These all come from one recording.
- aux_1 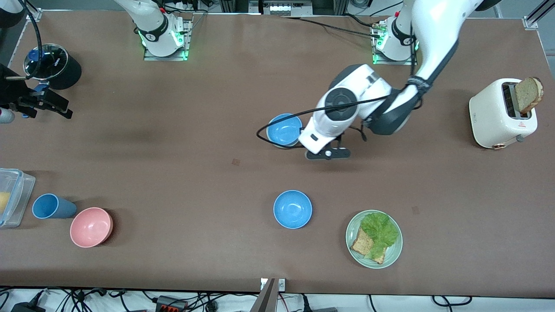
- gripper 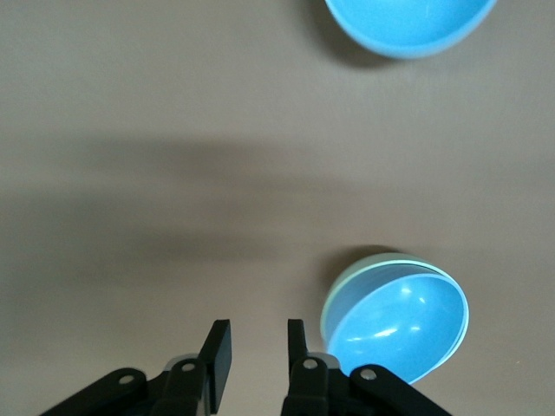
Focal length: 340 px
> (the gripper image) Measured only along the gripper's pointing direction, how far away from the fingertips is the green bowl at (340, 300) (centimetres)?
12.6 cm
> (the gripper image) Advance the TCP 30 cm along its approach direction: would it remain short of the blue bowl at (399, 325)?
no
